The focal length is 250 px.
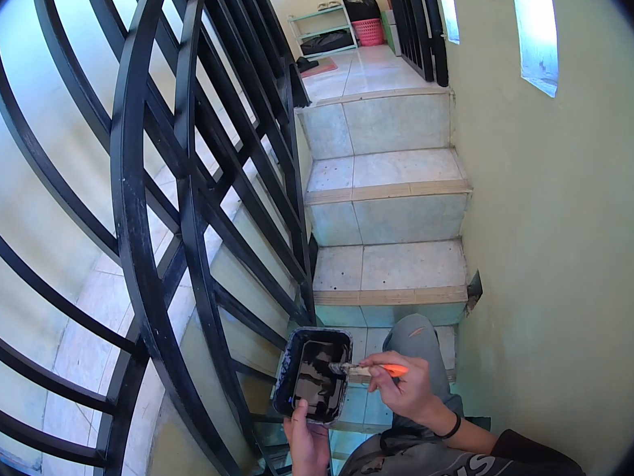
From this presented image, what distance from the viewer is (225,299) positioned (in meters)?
0.422

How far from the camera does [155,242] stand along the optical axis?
1.856 feet

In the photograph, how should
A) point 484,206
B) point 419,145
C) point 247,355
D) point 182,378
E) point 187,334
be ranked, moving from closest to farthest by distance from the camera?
point 182,378 < point 187,334 < point 247,355 < point 484,206 < point 419,145

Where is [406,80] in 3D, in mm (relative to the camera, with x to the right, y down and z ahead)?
(373, -647, 835)

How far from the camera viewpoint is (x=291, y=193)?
0.731 m

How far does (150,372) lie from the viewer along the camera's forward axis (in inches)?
12.31

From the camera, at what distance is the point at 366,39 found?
1.683 metres

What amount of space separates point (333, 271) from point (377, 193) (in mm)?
366

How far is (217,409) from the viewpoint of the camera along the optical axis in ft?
1.340

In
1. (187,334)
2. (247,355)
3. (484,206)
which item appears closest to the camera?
(187,334)

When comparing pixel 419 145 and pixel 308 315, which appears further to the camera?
pixel 419 145

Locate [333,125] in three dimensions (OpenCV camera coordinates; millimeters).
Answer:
(67, -434, 897)

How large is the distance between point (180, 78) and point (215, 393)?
607 millimetres

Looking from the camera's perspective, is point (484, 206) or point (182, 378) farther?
point (484, 206)

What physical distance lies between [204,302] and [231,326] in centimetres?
14.3

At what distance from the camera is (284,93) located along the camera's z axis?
2.265 ft

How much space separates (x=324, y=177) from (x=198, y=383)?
82.0cm

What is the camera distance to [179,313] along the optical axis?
0.392 metres

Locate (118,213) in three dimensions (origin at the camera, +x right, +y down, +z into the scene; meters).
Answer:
(-0.246, -0.031, 0.237)

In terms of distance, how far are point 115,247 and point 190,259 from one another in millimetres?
139

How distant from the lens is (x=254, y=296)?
1.916 ft

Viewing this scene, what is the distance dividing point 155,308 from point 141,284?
0.041m

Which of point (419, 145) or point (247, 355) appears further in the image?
point (419, 145)
